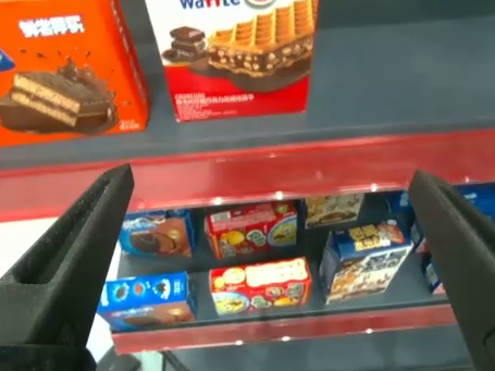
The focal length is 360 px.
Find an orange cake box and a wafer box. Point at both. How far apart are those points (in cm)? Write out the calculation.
Orange cake box: at (13, 75), depth ≈ 21.3 cm
Wafer box: at (237, 49), depth ≈ 21.5 cm
Offset across the image ≈ 13.5 cm
Depth offset = 21.5 - 21.3 = 0.2 cm
Distance = √(offset across the image² + depth offset²) = √(13.5² + 0.2²) = 13.5 cm
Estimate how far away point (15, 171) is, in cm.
24.7
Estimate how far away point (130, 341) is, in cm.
57.4
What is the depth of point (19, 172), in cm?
24.6
